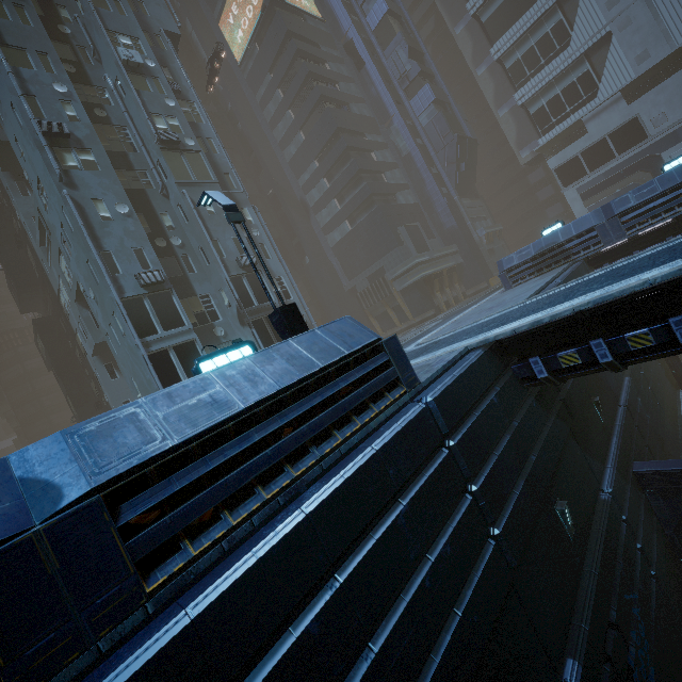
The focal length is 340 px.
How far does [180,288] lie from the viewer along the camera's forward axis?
20516mm

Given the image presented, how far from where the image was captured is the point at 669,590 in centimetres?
1127

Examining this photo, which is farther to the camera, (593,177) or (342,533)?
(593,177)

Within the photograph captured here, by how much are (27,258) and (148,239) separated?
17317 mm

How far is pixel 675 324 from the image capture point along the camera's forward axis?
6.51 m

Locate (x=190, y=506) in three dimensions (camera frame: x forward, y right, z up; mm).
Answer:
(3895, -1722, -1892)

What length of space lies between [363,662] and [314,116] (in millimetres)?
45636

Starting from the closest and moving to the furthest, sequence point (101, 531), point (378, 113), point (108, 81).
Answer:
point (101, 531), point (108, 81), point (378, 113)

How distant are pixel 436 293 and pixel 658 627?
1203 inches

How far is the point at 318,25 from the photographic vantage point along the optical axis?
41.7 m

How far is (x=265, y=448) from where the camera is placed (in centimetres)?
491

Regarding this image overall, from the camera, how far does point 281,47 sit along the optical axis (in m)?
38.5

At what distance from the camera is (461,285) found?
42031 mm

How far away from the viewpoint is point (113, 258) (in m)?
17.4

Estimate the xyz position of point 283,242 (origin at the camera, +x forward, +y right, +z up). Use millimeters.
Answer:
(42719, -7142, 12348)

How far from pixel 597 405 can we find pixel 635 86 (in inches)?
1633

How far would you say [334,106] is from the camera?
38.8 m

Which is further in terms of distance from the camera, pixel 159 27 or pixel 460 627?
pixel 159 27

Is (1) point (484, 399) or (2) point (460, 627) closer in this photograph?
(2) point (460, 627)

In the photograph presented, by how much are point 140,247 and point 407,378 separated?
1768 cm

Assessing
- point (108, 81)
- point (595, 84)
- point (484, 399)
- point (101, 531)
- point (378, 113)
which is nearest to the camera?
point (101, 531)

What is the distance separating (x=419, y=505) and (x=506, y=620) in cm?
301

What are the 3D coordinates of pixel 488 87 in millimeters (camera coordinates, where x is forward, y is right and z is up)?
(43312, 18746, 32146)
